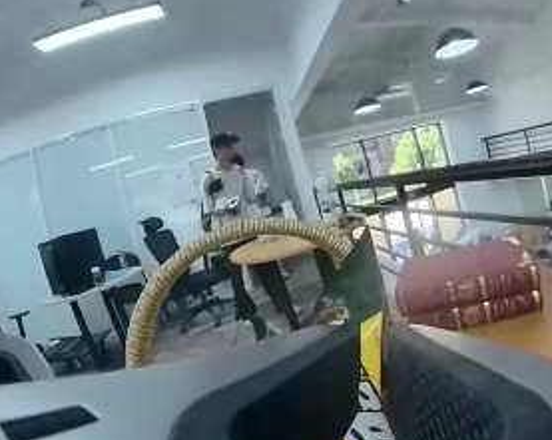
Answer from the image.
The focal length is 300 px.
[INFO] proximity winner the point at (339, 114) vs the point at (403, 269): the point at (403, 269)
[INFO] the point at (266, 74) camera distance: 3.45 m
[INFO] camera-to-point at (244, 2) distance: 3.24 m
[INFO] the point at (102, 44) depth (from camera): 3.18 m
[INFO] 3D distance between the point at (527, 44) and the point at (148, 140): 6.47 m
[INFO] the point at (148, 140) depth: 3.48 m
[INFO] the point at (527, 44) z-depth: 3.72 m
